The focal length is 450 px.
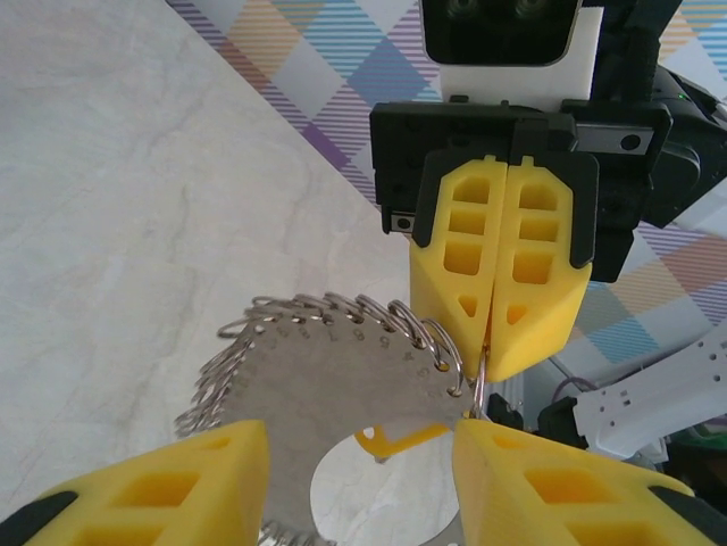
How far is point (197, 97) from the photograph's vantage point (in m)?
0.544

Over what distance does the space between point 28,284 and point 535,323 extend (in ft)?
1.172

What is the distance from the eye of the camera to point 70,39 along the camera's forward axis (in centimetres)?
45.9

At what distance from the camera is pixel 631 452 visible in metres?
0.464

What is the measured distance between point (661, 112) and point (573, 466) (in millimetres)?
133

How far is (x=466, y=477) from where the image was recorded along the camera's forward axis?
3.30 inches

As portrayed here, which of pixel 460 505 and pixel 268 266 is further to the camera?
pixel 268 266

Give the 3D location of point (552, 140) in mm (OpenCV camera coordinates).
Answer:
(62, -43, 141)

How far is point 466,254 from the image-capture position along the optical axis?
0.426 feet

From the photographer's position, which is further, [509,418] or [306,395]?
[509,418]

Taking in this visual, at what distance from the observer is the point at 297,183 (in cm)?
59.3

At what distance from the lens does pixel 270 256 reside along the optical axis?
49.9 cm

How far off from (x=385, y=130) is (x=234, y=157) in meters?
0.416

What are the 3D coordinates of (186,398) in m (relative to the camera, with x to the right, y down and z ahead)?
(-0.139, 0.101, 0.362)

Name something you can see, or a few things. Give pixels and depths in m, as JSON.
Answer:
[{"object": "key", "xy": [398, 435], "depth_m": 0.145}]

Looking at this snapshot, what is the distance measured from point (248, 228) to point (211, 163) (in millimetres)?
88

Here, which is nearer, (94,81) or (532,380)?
(94,81)

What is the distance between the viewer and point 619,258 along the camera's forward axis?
17.2cm
